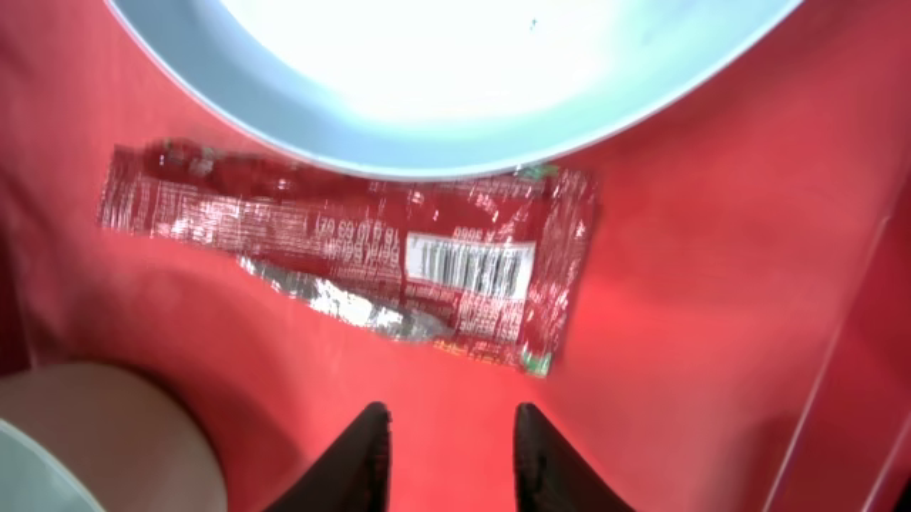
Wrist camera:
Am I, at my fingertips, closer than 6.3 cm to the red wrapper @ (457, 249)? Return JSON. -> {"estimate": true}
